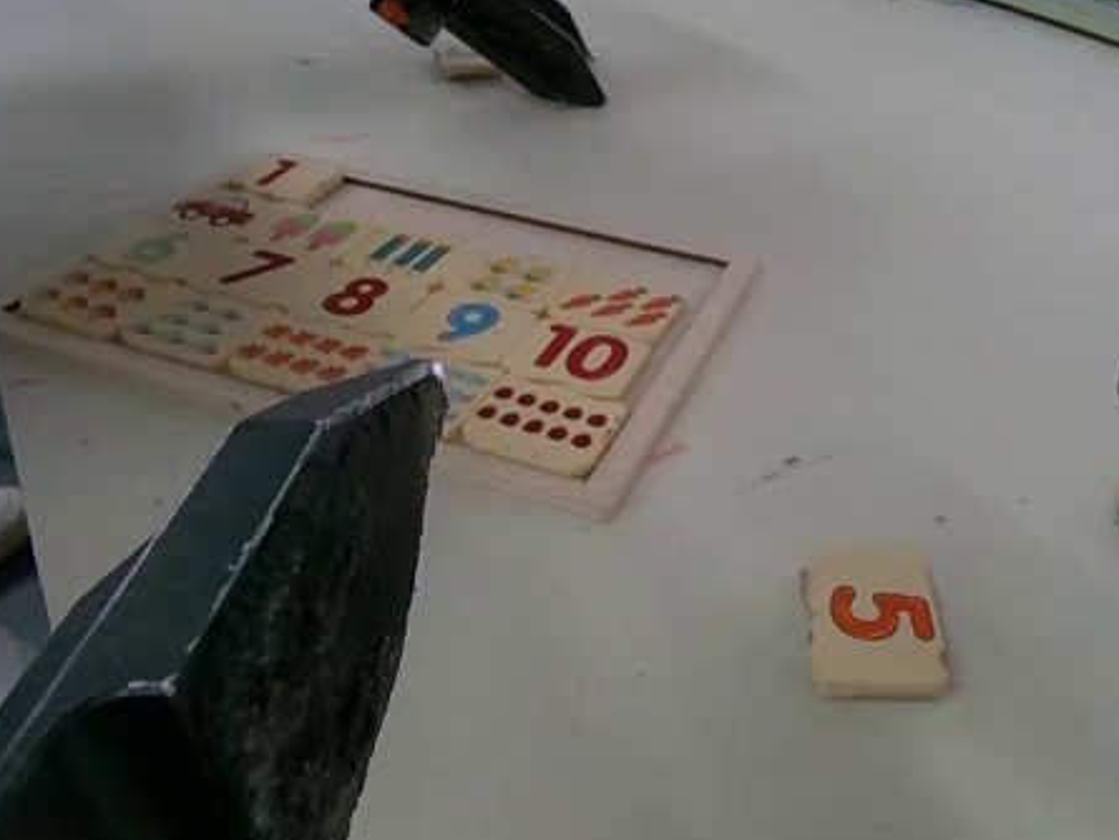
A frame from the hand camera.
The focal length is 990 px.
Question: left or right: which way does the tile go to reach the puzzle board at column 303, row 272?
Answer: Left

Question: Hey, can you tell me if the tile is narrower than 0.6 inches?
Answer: No

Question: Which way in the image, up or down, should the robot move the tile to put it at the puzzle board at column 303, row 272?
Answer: Up

